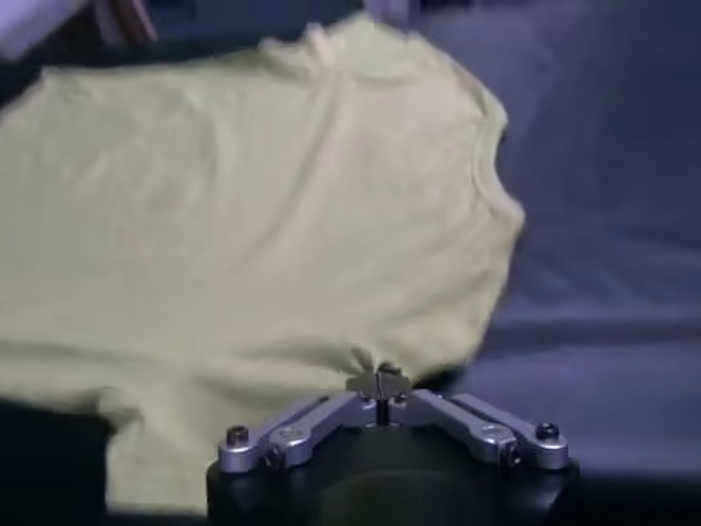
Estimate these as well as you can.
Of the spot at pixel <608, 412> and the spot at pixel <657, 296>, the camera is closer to the spot at pixel <608, 412>.
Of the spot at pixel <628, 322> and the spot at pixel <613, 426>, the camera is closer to the spot at pixel <613, 426>.
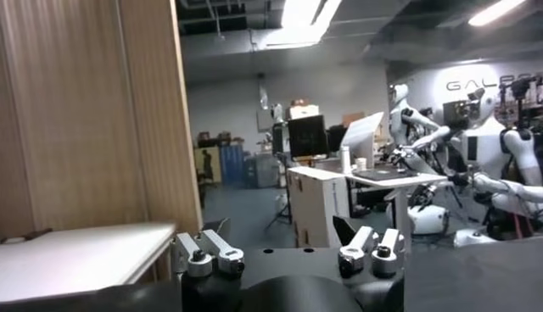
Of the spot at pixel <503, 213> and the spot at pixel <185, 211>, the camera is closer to the spot at pixel <185, 211>.
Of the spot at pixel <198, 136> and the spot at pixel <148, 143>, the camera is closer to the spot at pixel <148, 143>.
